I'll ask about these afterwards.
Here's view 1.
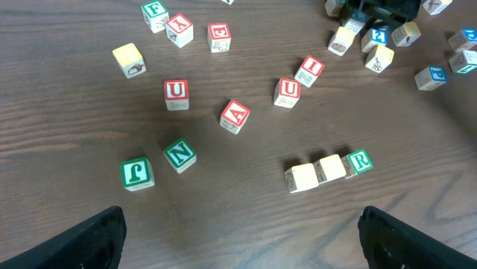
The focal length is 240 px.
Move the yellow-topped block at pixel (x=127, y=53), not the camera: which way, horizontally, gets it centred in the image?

right

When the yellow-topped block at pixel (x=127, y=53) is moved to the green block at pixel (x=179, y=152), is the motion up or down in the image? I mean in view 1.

down

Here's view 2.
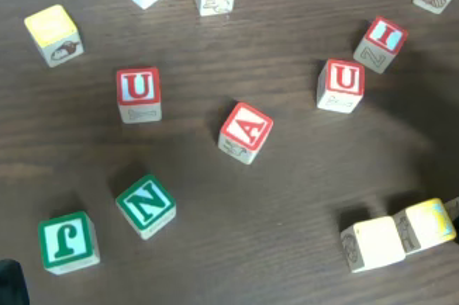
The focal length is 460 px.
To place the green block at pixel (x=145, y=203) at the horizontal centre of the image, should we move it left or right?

right

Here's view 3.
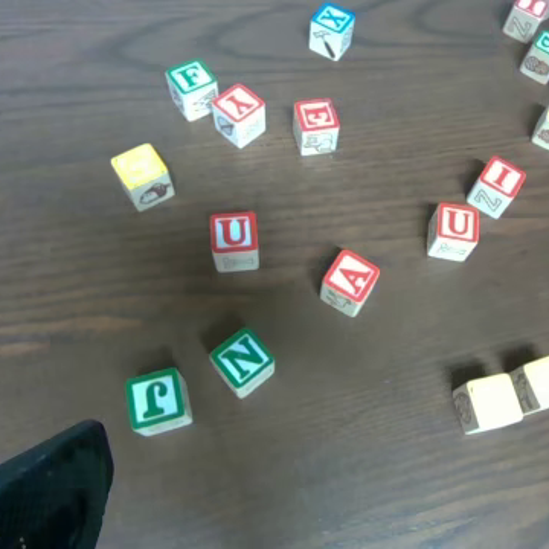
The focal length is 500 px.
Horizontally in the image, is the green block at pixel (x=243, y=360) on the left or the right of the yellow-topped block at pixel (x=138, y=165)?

right

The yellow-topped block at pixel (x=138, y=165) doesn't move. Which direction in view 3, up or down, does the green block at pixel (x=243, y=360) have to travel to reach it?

up

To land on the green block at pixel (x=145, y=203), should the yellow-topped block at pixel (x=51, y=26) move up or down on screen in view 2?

down

